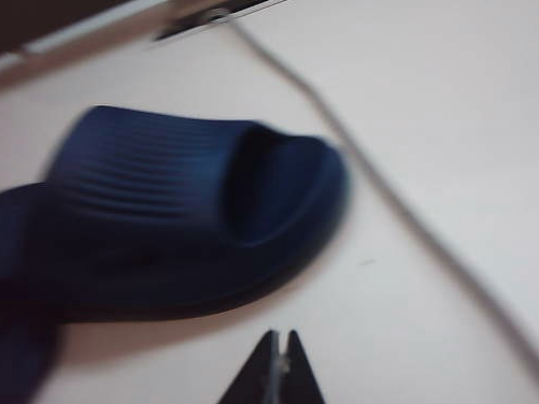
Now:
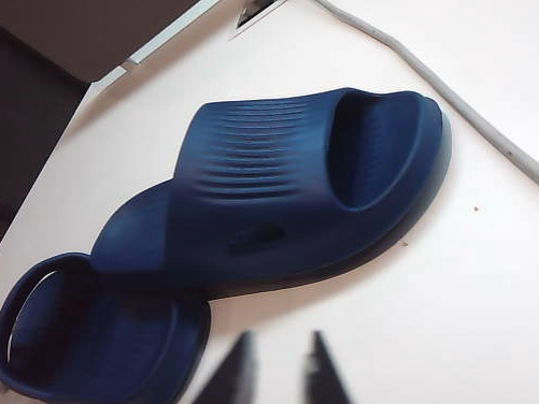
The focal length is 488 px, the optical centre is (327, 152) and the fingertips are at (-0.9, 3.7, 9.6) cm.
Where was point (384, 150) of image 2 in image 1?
[283, 189]
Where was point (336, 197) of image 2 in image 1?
[224, 228]
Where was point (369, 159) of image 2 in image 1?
[267, 195]
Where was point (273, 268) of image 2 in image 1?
[145, 295]
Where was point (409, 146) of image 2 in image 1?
[308, 189]
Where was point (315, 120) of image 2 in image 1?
[216, 146]
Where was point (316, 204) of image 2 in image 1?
[201, 232]
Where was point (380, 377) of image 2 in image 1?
out of view
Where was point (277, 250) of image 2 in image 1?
[151, 276]
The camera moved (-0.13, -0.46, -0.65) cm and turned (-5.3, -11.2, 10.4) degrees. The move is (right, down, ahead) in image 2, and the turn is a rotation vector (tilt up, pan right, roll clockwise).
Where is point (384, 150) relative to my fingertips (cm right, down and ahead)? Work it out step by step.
In image 1: (283, 189)
Lens distortion: small
Corrected for the turn = (283, 189) rotated by (5.3, 11.2, -10.4) degrees = (382, 143)
Parallax in y = 143 - 150 = -7 px, too small to triangulate
Depth by eye: about 28.4 cm
Right of the camera = (x - centre x) * depth / focal length = (384 - 327) * 28.4 / 488 = 3.3 cm
Down from the camera = (y - centre y) * depth / focal length = (150 - 152) * 28.4 / 488 = -0.1 cm
From the fingertips = (right, down, depth) - fingertips = (3.3, -0.1, 28.4) - (-0.9, 3.7, 9.6) = (4.2, -3.8, 18.8) cm
Would closing now pinch that exact spot? no
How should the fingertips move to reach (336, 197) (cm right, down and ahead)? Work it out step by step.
In image 1: (224, 228)
Lens distortion: small
Corrected for the turn = (224, 228) rotated by (5.3, 11.2, -10.4) degrees = (332, 190)
Parallax in y = 190 - 197 = -7 px, too small to triangulate
Depth by eye: about 25.6 cm
Right of the camera = (x - centre x) * depth / focal length = (336 - 327) * 25.6 / 488 = 0.5 cm
Down from the camera = (y - centre y) * depth / focal length = (197 - 152) * 25.6 / 488 = 2.4 cm
From the fingertips = (right, down, depth) - fingertips = (0.5, 2.4, 25.6) - (-0.9, 3.7, 9.6) = (1.4, -1.3, 16.0) cm
Would closing now pinch that exact spot? no
